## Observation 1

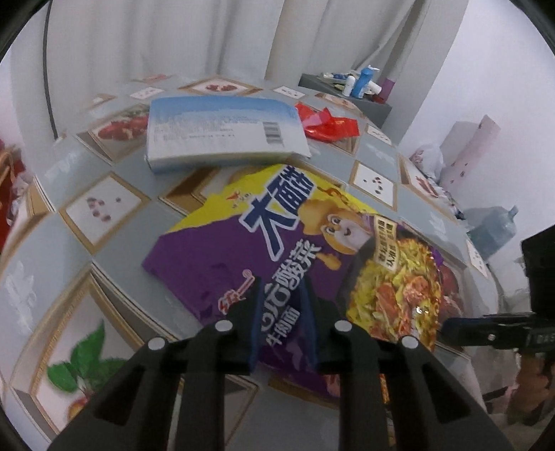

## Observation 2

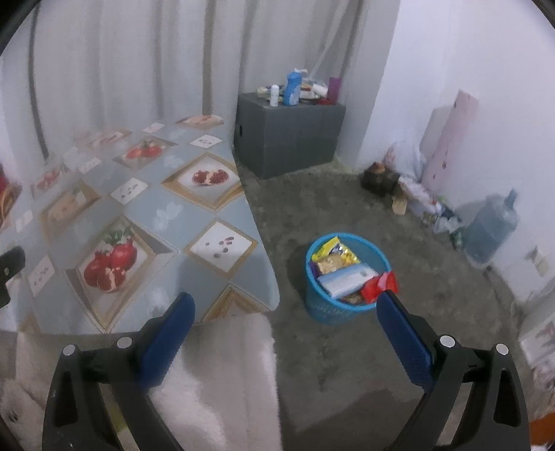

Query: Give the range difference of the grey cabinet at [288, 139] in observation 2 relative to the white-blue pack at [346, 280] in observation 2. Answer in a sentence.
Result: Behind the white-blue pack at [346, 280] in observation 2, at a greater camera distance, sits the grey cabinet at [288, 139] in observation 2, by 55.9 centimeters.
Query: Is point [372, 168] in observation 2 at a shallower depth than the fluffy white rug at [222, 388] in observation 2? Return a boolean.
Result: false
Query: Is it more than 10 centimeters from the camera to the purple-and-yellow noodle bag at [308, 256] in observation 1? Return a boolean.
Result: true
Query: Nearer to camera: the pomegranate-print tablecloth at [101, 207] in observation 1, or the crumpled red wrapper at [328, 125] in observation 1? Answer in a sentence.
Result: In the comparison between the pomegranate-print tablecloth at [101, 207] in observation 1 and the crumpled red wrapper at [328, 125] in observation 1, the closer to the camera is the pomegranate-print tablecloth.
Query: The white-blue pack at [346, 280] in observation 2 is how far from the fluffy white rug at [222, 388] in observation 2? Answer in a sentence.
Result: The distance from the fluffy white rug at [222, 388] in observation 2 to the white-blue pack at [346, 280] in observation 2 is 41.8 centimeters.
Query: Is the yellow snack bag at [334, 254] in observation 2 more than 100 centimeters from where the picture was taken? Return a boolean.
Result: false
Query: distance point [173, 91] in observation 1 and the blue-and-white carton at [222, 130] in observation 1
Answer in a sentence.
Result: The straight-line distance between point [173, 91] in observation 1 and the blue-and-white carton at [222, 130] in observation 1 is 25.1 centimeters.
